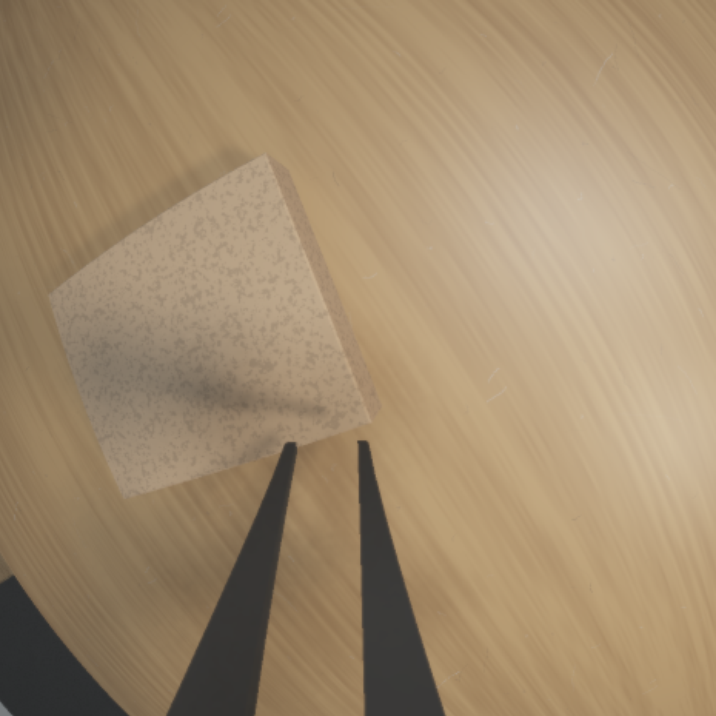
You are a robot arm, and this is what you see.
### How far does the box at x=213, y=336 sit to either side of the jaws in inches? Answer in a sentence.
The arm's lateral step to align the jaws with the box is 1.8 in to the left.

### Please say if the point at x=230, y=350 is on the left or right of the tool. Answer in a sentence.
To bring the tool in line with the point at x=230, y=350, nudge it left.

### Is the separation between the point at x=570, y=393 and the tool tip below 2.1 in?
no

